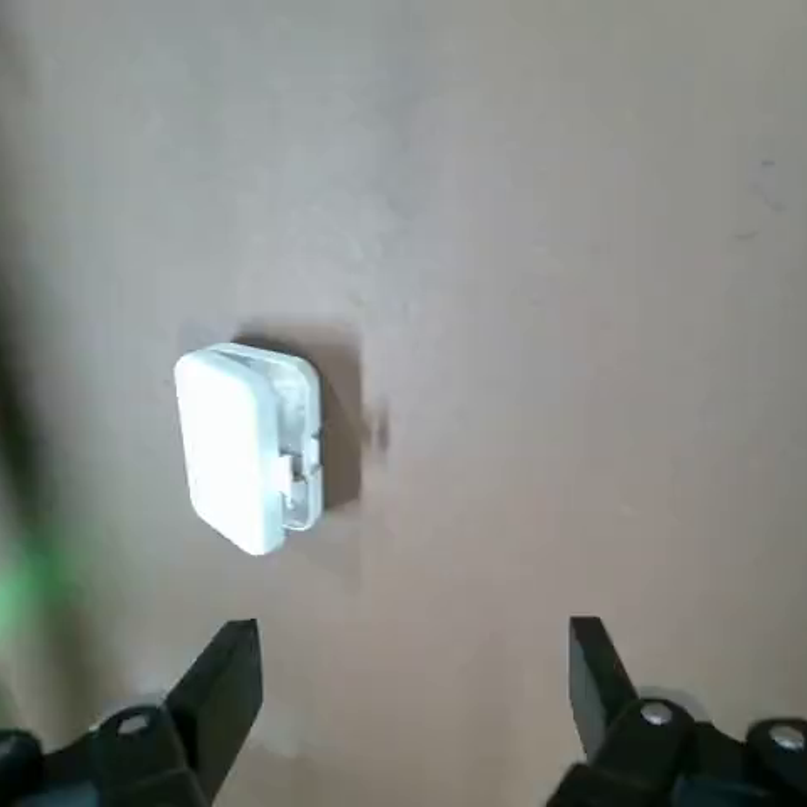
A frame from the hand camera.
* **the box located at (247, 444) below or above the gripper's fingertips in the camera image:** above
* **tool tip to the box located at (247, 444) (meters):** 0.218
